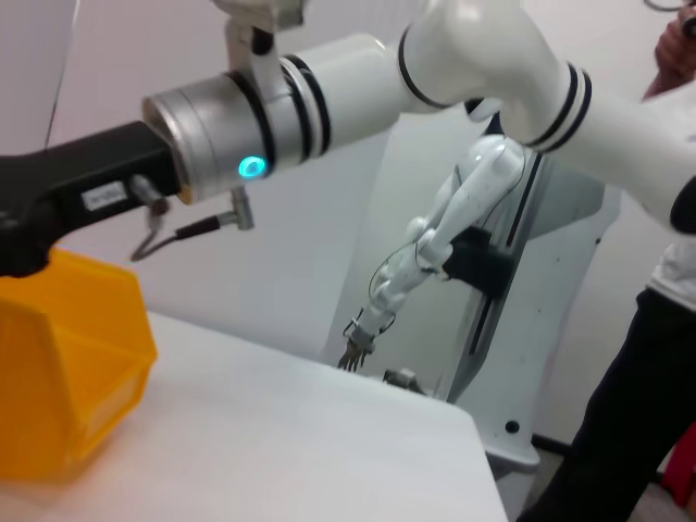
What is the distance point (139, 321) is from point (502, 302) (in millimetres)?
1649

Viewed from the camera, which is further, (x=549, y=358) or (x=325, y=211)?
(x=549, y=358)

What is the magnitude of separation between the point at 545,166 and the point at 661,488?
185.7 centimetres

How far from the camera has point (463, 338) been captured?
2148 mm

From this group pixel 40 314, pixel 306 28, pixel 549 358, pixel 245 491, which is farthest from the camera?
pixel 549 358

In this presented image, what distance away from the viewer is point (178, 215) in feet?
2.729

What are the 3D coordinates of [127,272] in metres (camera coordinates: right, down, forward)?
(-0.168, 0.007, 0.526)

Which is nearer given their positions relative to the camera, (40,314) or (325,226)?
(40,314)

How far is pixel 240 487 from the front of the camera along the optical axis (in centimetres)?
50.5

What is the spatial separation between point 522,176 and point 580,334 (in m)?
1.173

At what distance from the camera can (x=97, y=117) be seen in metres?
0.810

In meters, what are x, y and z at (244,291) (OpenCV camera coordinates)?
(-0.124, 0.036, 0.848)

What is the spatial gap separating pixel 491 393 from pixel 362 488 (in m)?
1.642

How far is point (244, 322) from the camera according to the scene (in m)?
0.856

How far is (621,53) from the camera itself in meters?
2.630

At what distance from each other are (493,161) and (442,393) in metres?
0.814

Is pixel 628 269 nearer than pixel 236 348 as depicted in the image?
No

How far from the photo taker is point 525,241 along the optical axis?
2.011 meters

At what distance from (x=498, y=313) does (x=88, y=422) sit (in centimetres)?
175.2

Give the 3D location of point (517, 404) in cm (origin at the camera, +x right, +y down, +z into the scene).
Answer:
(56.1, 44.6, 211.9)

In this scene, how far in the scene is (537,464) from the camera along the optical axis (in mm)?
2114

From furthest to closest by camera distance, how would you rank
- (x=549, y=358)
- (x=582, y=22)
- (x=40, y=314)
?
1. (x=582, y=22)
2. (x=549, y=358)
3. (x=40, y=314)

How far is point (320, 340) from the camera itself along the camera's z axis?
85.9 centimetres
